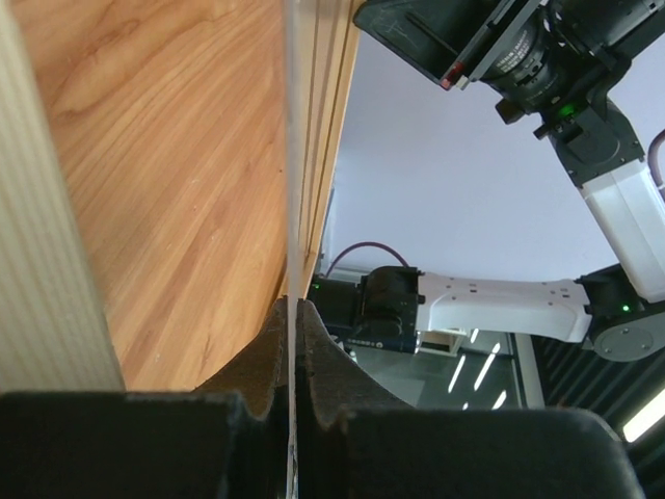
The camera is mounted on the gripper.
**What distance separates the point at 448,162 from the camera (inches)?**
31.6 in

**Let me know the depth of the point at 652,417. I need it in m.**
3.232 m

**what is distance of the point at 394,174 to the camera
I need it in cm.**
83.1 cm

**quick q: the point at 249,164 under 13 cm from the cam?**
nope

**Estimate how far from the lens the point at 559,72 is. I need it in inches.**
14.5 in

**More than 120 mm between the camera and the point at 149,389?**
yep

